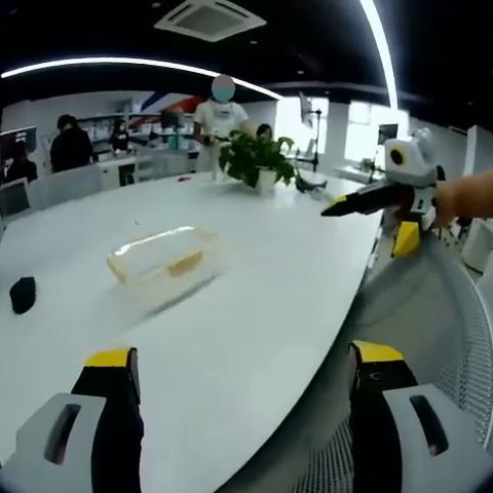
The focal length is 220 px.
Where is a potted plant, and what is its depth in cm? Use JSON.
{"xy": [252, 159], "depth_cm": 84.3}
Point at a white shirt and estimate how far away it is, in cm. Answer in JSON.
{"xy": [220, 118], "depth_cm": 154.8}
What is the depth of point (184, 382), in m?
0.205
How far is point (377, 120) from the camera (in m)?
3.924
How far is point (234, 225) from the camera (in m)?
0.614
